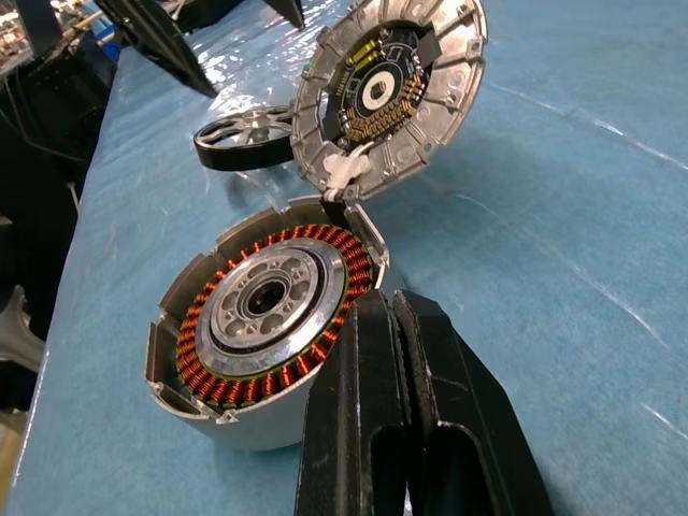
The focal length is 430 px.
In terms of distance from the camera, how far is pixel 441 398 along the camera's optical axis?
0.208 ft

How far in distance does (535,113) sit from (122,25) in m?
0.209

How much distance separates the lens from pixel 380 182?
0.496ft

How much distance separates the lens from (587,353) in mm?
122

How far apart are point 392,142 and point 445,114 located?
0.022 meters

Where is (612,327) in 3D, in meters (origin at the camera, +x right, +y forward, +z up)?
(0.081, 0.124, -0.019)

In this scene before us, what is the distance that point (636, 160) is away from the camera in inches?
6.40

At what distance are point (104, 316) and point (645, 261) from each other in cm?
26.4

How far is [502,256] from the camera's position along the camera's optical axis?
0.158m

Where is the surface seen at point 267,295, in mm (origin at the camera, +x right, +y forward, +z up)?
(-26, 157, -12)

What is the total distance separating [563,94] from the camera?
0.211 m

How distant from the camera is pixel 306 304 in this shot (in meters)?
0.139

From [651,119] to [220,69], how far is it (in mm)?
499

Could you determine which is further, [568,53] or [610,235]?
[568,53]

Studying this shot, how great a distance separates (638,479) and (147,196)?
352 millimetres

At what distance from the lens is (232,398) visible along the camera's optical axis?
128mm

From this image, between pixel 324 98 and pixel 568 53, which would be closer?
pixel 324 98

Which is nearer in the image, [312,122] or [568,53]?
[312,122]

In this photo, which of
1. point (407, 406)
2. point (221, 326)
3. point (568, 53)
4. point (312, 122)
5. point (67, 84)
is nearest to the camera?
point (407, 406)

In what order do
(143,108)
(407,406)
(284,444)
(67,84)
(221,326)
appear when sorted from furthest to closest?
(67,84) > (143,108) > (221,326) > (284,444) > (407,406)

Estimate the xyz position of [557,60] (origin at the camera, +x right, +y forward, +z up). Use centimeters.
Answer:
(12.4, 23.3, 11.3)

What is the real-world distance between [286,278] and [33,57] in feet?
2.814

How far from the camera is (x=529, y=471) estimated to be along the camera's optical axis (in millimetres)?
57
